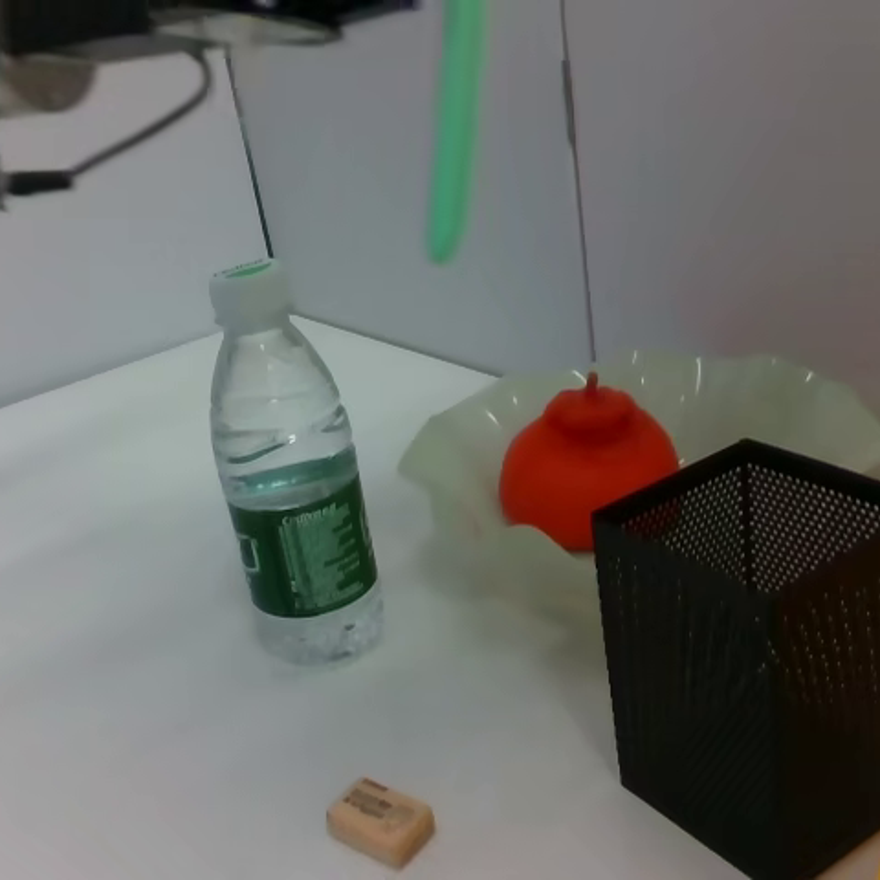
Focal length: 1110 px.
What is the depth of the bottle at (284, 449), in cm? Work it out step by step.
Actual span ≈ 17.7 cm
Edge pixels: (244, 266), (331, 660)
Span in the image = √((331 - 244)² + (660 - 266)²) = 403 px
Distance = focal length · actual span / span in the image = 1110 · 17.7 / 403 = 48.8 cm
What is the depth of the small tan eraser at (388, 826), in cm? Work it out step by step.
Actual span ≈ 3.3 cm
Edge pixels: (338, 803), (425, 843)
Span in the image = √((425 - 338)² + (843 - 803)²) = 96 px
Distance = focal length · actual span / span in the image = 1110 · 3.3 / 96 = 38.2 cm
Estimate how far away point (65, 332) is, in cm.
93.4
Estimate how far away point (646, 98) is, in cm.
57.8
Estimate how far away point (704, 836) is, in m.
0.361
